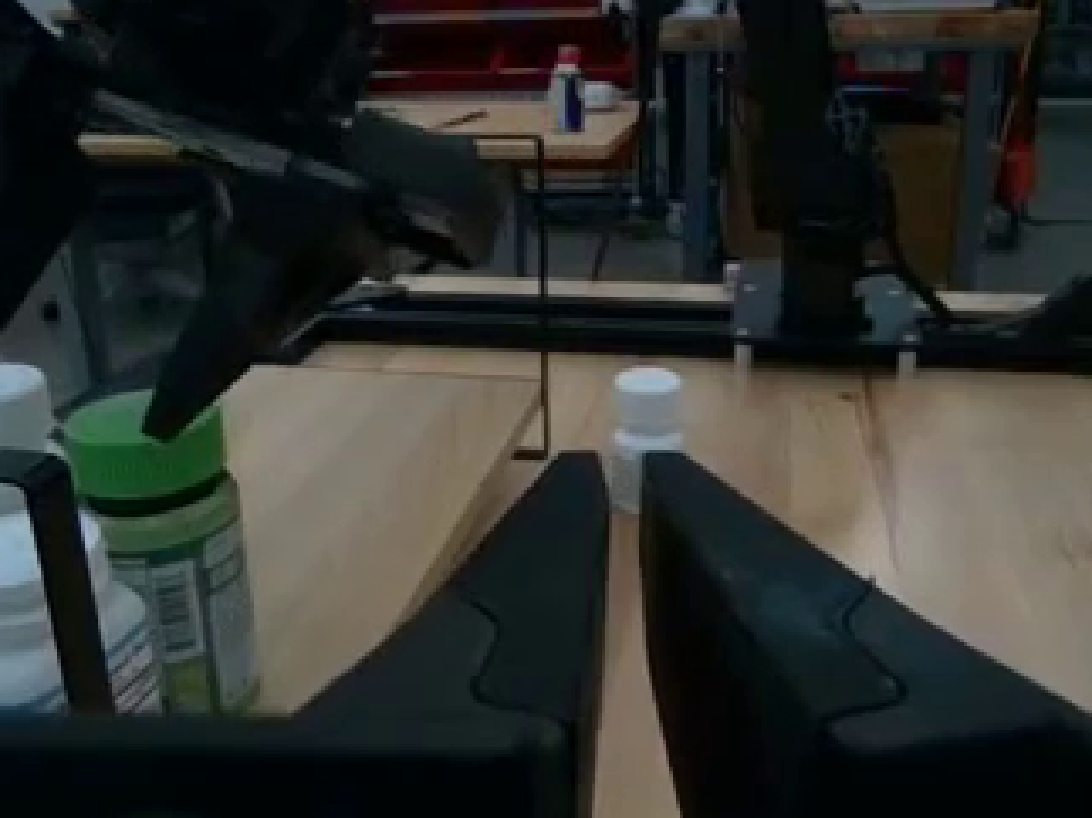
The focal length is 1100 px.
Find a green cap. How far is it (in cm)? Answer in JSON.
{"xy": [130, 468], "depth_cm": 32.3}
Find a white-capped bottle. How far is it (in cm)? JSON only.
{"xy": [647, 390], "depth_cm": 54.0}
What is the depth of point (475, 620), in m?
0.07
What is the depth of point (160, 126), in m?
0.31
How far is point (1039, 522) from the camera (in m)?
0.54
